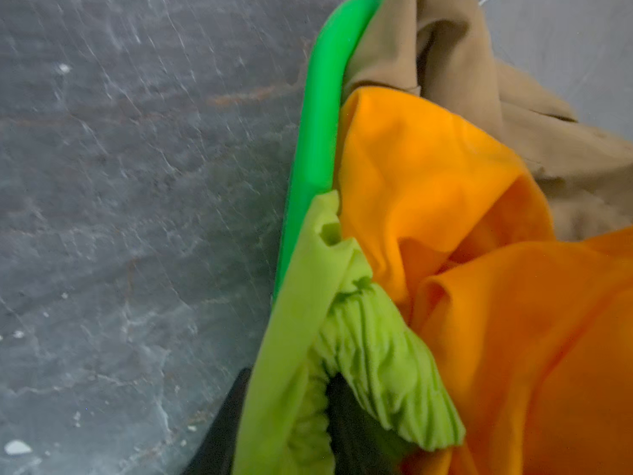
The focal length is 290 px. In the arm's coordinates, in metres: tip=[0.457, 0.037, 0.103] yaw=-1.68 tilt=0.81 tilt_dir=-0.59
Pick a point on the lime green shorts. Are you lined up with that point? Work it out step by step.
Lime green shorts: at (379, 352)
Where the gripper would land if it went straight down: (288, 383)
Offset right in the picture ≈ 0.015 m
Offset up in the picture ≈ 0.012 m
Picture right, in the arm's axes = (cos(yaw), sin(yaw)) = (cos(-1.68), sin(-1.68)) = (-0.109, -0.994)
Picture up, in the arm's axes = (-sin(yaw), cos(yaw)) = (0.994, -0.109)
Move = offset right × picture right + offset up × picture up = 0.015 × (-0.109, -0.994) + 0.012 × (0.994, -0.109) = (0.010, -0.016) m
Goal = tip + move = (0.457, 0.037) + (0.010, -0.016) = (0.467, 0.021) m
Length of the move = √(0.010² + (-0.016)²) = 0.019 m
Lined up (within 0.02 m)? 0.019 < 0.02, so yes
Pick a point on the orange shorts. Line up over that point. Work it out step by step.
Orange shorts: at (432, 175)
Where the gripper would land if it went straight down: (288, 383)
Offset right in the picture ≈ 0.061 m
Offset up in the picture ≈ 0.073 m
Picture right, in the arm's axes = (cos(yaw), sin(yaw)) = (cos(-1.68), sin(-1.68)) = (-0.109, -0.994)
Picture up, in the arm's axes = (-sin(yaw), cos(yaw)) = (0.994, -0.109)
Move = offset right × picture right + offset up × picture up = 0.061 × (-0.109, -0.994) + 0.073 × (0.994, -0.109) = (0.066, -0.069) m
Goal = tip + move = (0.457, 0.037) + (0.066, -0.069) = (0.523, -0.032) m
Length of the move = √(0.066² + (-0.069)²) = 0.095 m
Lined up before the move (within 0.02 m)? 0.095 ≥ 0.02, so no
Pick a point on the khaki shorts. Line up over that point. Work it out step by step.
Khaki shorts: at (454, 43)
Where the gripper would land if it went straight down: (288, 383)
Offset right in the picture ≈ 0.099 m
Offset up in the picture ≈ 0.155 m
Picture right, in the arm's axes = (cos(yaw), sin(yaw)) = (cos(-1.68), sin(-1.68)) = (-0.109, -0.994)
Picture up, in the arm's axes = (-sin(yaw), cos(yaw)) = (0.994, -0.109)
Move = offset right × picture right + offset up × picture up = 0.099 × (-0.109, -0.994) + 0.155 × (0.994, -0.109) = (0.143, -0.115) m
Goal = tip + move = (0.457, 0.037) + (0.143, -0.115) = (0.600, -0.078) m
Length of the move = √(0.143² + (-0.115)²) = 0.184 m
Lined up before the move (within 0.02 m)? 0.184 ≥ 0.02, so no
